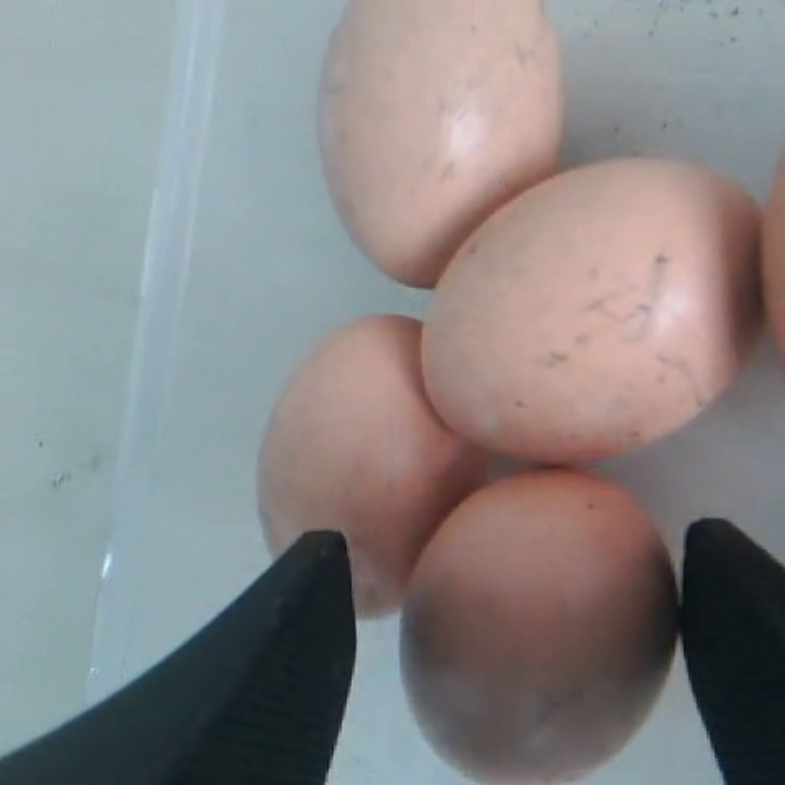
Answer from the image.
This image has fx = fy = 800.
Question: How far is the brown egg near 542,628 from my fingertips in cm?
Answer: 1.5 cm.

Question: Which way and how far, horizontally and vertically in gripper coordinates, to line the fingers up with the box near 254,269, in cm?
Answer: Left: 6.8 cm, up: 2.1 cm.

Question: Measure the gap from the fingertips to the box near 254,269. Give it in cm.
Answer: 13.4 cm.

